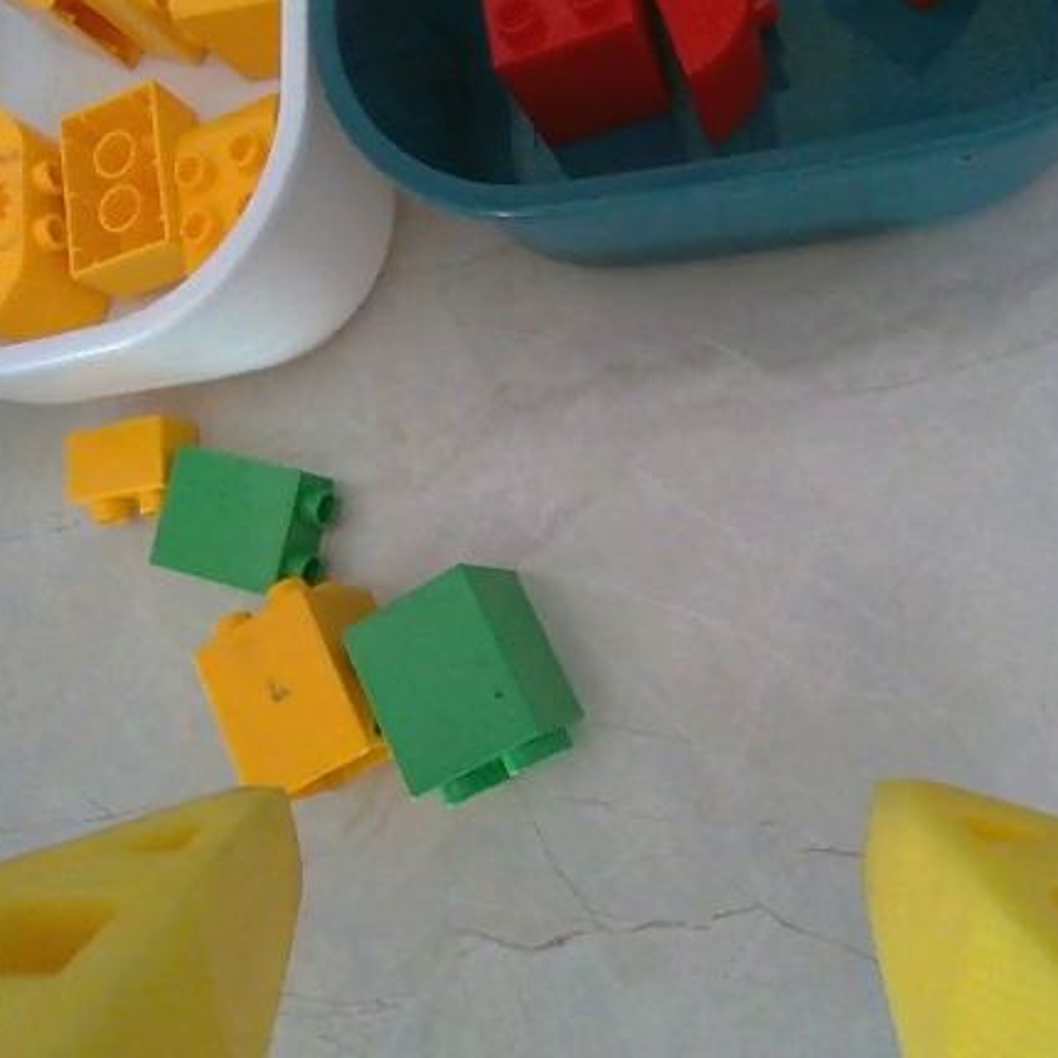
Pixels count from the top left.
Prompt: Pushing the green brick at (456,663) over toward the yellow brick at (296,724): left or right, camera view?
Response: Left

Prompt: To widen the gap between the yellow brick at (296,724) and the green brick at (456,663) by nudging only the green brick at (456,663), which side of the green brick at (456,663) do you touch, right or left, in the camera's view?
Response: Left

